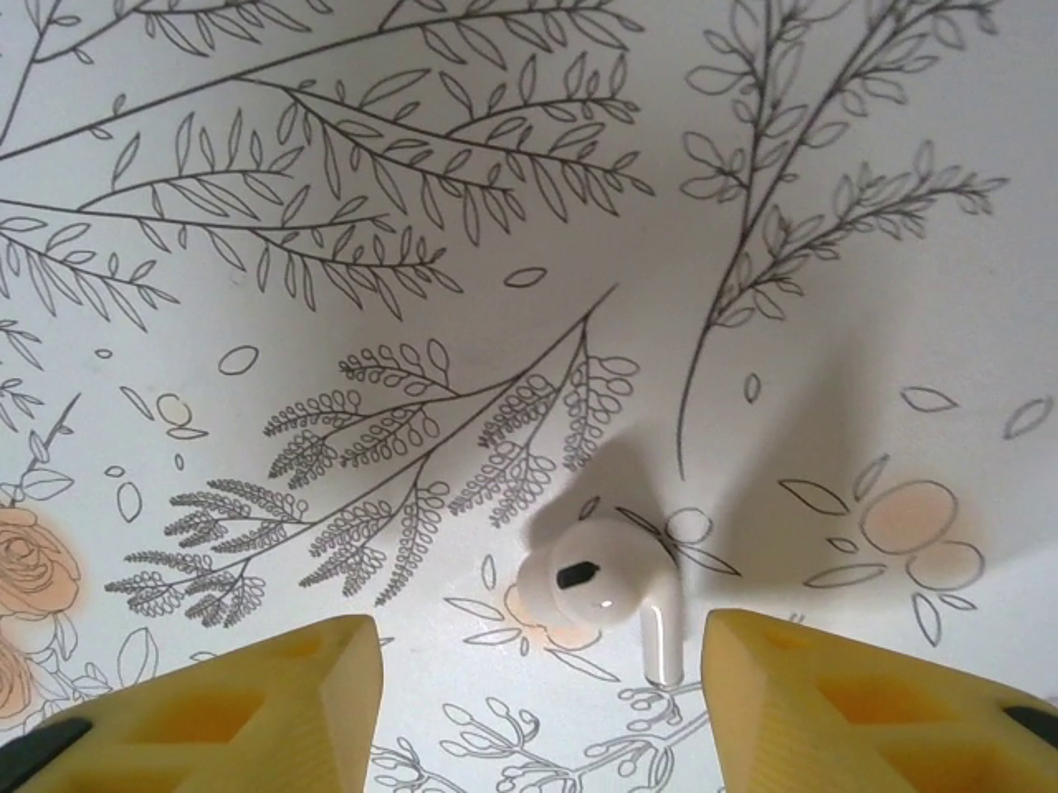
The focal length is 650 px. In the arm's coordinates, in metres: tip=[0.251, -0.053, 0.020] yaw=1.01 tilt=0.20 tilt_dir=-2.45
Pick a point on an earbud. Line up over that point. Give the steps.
Earbud: at (604, 570)
Where the gripper would land: (549, 610)
Offset right in the picture ≈ 0.008 m
Offset up in the picture ≈ 0.008 m
Picture right, in the arm's axes = (cos(yaw), sin(yaw)) = (cos(1.01), sin(1.01)) = (0.532, 0.847)
Picture up, in the arm's axes = (-sin(yaw), cos(yaw)) = (-0.847, 0.532)
Move = offset right · picture right + offset up · picture up = 0.008 · (0.532, 0.847) + 0.008 · (-0.847, 0.532) = (-0.003, 0.011) m
Goal = tip + move = (0.251, -0.053) + (-0.003, 0.011) = (0.248, -0.042) m
Distance to move = √((-0.003)² + 0.011²) = 0.011 m
Lined up to begin with (within 0.02 m)? 0.011 < 0.02, so yes
